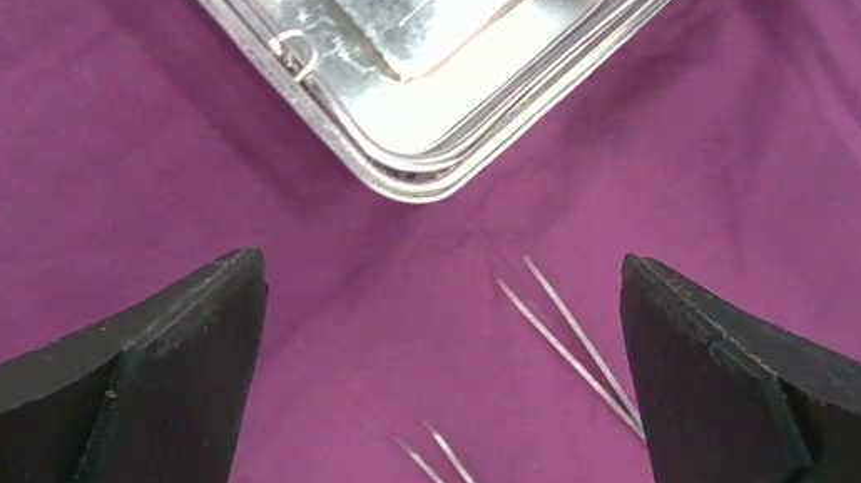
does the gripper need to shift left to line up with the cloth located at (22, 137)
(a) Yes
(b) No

a

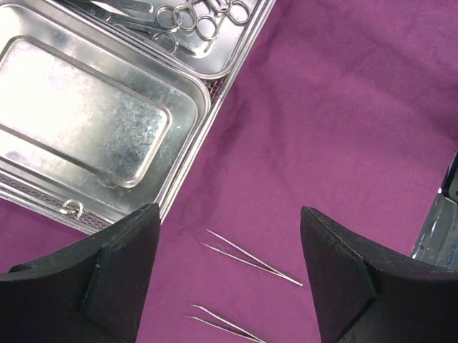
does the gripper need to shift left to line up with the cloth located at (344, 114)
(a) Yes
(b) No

b

